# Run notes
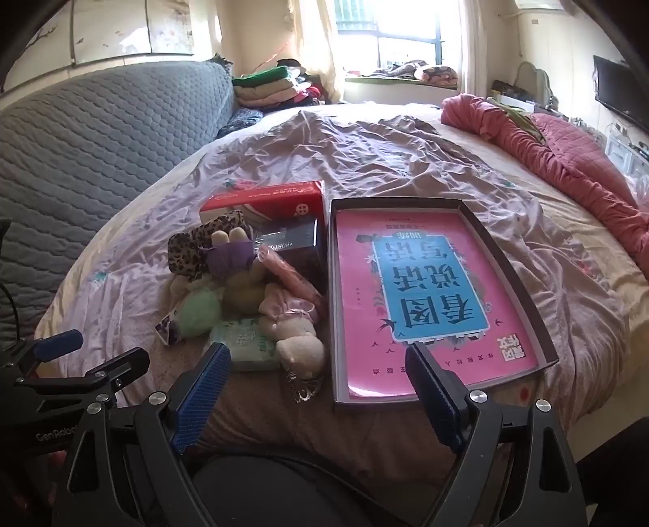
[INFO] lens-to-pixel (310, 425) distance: 19.2 centimetres
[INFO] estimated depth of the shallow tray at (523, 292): 21.9 centimetres
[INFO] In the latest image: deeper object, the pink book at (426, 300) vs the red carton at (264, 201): the red carton
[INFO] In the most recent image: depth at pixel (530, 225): 33.3 centimetres
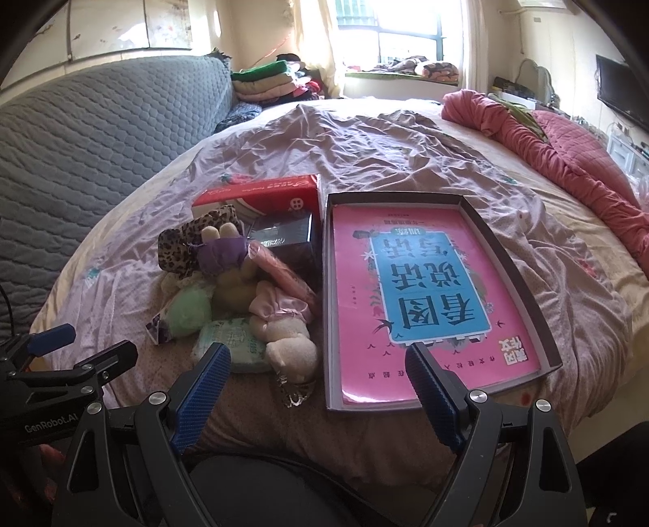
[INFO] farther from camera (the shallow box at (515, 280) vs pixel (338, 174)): pixel (338, 174)
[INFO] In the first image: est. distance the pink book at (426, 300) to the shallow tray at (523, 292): 12.5 centimetres
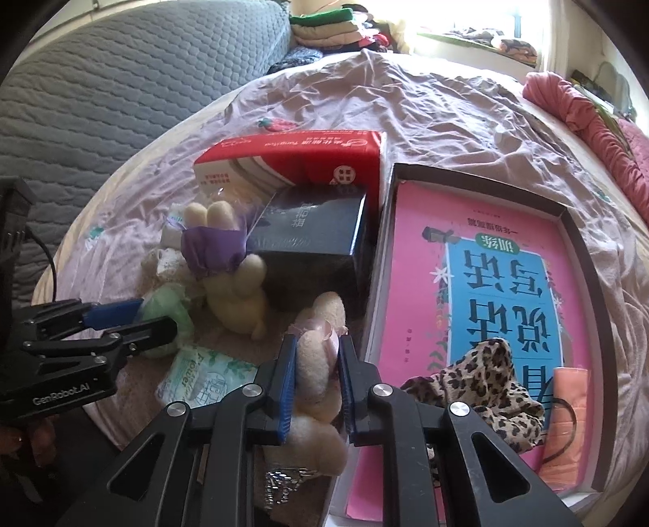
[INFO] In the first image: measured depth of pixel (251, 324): 23.9 centimetres
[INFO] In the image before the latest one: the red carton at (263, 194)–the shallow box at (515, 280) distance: 32.7 centimetres
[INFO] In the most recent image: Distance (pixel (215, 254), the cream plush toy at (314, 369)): 8.8 centimetres
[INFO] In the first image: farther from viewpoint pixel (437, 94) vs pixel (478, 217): pixel (437, 94)
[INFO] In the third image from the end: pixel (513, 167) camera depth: 59.2 centimetres
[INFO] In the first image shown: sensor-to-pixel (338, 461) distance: 17.9 centimetres
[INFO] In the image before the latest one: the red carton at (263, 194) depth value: 29.7 centimetres
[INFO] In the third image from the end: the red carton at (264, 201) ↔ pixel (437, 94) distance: 316.6 centimetres
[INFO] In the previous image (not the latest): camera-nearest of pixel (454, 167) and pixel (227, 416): pixel (227, 416)
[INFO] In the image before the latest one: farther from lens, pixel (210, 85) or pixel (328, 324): pixel (210, 85)
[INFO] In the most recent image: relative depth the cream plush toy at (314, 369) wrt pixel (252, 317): -6.3 centimetres
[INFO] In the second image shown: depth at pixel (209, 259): 23.6 centimetres
